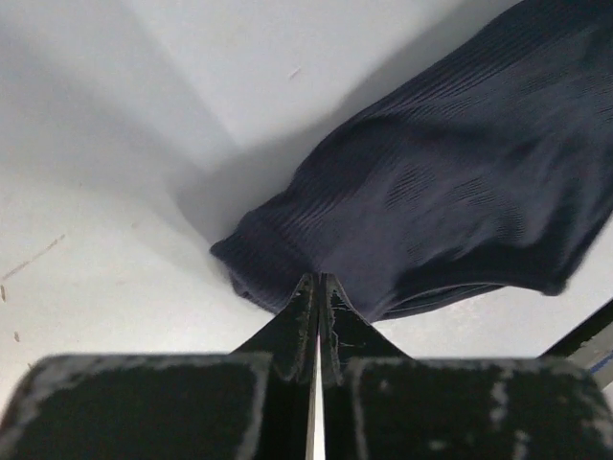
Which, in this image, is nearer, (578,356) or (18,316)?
(18,316)

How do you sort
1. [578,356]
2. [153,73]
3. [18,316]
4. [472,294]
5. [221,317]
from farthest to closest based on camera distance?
[578,356], [472,294], [221,317], [18,316], [153,73]

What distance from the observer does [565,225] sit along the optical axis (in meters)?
0.220

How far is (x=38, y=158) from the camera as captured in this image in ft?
0.408

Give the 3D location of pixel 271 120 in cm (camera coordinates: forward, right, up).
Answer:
(14.6, -1.2, 3.9)

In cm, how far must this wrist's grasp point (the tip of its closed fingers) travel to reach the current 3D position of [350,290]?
5.0

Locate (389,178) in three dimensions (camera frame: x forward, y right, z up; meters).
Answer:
(0.166, 0.034, 0.021)

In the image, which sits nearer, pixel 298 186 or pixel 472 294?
pixel 298 186

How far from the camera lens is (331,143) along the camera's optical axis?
0.518 ft

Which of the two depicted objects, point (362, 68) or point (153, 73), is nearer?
point (153, 73)

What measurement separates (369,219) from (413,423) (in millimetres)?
147

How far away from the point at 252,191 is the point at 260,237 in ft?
0.059

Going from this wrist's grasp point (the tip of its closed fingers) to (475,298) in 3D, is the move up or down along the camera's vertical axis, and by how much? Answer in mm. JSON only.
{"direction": "down", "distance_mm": 23}

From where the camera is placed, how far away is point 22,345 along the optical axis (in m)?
0.152

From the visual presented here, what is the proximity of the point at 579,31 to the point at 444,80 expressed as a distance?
0.065 metres

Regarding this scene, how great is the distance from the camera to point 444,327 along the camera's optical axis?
25.4 centimetres

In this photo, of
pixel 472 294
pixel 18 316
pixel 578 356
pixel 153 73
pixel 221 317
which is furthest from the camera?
pixel 578 356

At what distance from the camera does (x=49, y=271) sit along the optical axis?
143 mm

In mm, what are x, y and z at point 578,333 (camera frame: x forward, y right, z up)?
(342, 235, -89)

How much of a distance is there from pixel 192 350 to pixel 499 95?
172 millimetres

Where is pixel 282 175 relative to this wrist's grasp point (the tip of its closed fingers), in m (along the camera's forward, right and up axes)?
(0.009, -0.014, 0.040)

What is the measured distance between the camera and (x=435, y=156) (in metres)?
0.170

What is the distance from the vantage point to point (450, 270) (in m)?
0.211

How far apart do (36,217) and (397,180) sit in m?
0.128

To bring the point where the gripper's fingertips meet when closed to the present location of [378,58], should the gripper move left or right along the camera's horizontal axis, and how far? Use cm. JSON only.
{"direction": "right", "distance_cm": 2.1}

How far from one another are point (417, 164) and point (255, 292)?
84mm

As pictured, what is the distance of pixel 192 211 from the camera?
0.151 meters
